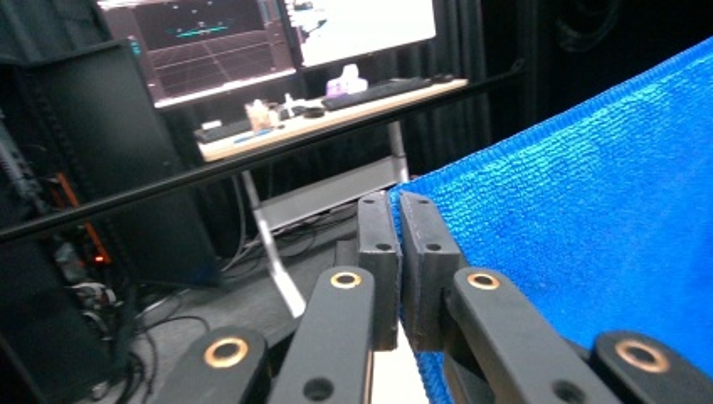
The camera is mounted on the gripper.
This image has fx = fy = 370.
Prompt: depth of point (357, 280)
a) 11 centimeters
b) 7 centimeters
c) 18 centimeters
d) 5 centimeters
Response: b)

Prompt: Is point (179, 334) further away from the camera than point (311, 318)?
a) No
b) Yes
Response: b)

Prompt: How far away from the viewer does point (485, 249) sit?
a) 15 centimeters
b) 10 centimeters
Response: a)

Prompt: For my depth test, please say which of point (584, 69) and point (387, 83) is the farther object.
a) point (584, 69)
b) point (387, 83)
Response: b)

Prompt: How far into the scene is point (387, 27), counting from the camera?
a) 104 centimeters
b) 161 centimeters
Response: b)

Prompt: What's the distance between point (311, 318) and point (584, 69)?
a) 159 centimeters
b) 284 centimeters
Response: a)

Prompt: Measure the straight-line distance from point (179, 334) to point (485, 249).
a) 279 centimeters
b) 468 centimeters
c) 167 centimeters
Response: c)

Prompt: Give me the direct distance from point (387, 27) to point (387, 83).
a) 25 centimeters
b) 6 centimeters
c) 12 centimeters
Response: a)

